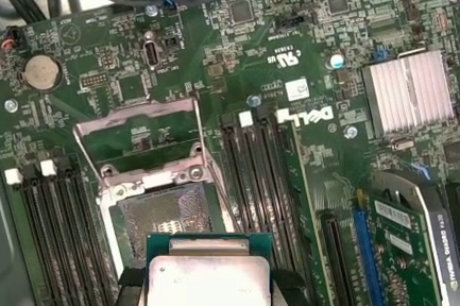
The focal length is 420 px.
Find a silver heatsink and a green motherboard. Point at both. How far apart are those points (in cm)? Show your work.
Silver heatsink: at (409, 94), depth ≈ 24.8 cm
Green motherboard: at (257, 83), depth ≈ 25.6 cm
Difference in the image plane ≈ 9.0 cm
Depth difference = 25.6 - 24.8 = 0.8 cm
Straight-line distance = √(difference in the image plane² + depth difference²) = √(9.0² + 0.8²) = 9.0 cm
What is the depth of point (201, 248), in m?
0.146
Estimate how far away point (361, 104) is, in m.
0.258
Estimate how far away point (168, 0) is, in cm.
23.1
